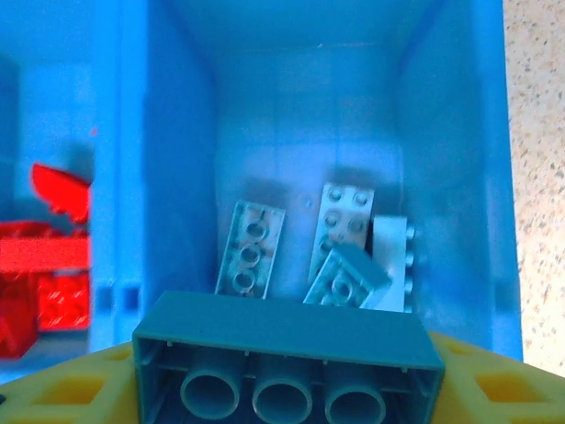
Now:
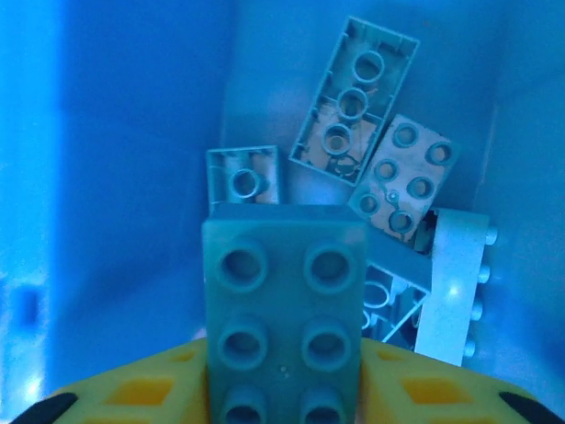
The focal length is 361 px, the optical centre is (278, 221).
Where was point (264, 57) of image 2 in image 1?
[231, 140]
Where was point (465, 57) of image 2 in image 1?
[366, 129]
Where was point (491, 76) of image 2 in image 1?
[385, 140]
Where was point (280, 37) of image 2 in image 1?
[242, 126]
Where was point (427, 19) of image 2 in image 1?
[338, 108]
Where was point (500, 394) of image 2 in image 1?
on the gripper
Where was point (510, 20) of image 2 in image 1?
[390, 105]
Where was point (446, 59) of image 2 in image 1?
[355, 131]
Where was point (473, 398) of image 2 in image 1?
on the gripper
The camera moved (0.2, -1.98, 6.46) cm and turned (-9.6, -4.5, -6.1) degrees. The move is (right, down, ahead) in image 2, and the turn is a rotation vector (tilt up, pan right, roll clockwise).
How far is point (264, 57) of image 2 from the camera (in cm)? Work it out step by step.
In image 1: (231, 140)
Lens distortion: small
Corrected for the turn = (231, 140) rotated by (9.6, 4.5, 6.1) degrees = (270, 71)
Disparity in y = 71 - 57 = 14 px
Pixels from centre = 71 - 221 = -150 px
Depth = (focal length * move down - pixels from centre * move ahead) / disparity = (361 * (-1.98) - (-150) * 6.46) / 14 = (-714.78 - (-969)) / 14 = 254.22 / 14 = 18.2 cm
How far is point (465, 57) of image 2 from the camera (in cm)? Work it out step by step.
In image 1: (366, 129)
Lens distortion: small
Corrected for the turn = (366, 129) rotated by (9.6, 4.5, 6.1) degrees = (416, 71)
Disparity in x = 416 - 465 = -49 px
Pixels from centre = 416 - 278 = 138 px
Depth = (focal length * move right - pixels from centre * move ahead) / disparity = (361 * 0.2 - 138 * 6.46) / (-49) = (72.2 - 891.48) / (-49) = -819.28 / (-49) = 16.7 cm
